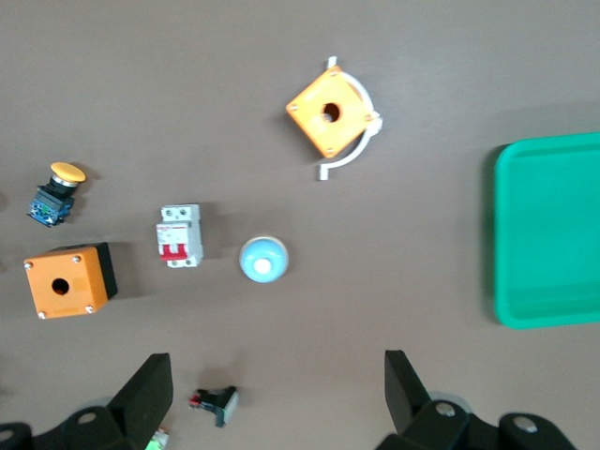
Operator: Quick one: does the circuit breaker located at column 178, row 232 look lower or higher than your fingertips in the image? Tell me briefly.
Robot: The circuit breaker located at column 178, row 232 is higher in the image.
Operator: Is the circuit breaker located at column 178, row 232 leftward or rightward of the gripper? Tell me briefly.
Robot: left
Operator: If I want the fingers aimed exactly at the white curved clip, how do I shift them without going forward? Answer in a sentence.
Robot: 8.5cm to the right and 11.9cm up should do it.
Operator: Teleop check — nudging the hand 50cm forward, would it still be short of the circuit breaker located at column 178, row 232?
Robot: No.
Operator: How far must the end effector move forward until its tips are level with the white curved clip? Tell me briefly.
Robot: Estimated 31.7cm.
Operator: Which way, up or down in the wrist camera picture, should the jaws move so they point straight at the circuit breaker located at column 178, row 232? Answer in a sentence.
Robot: Move up in the image.
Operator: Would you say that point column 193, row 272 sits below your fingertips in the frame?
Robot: No.
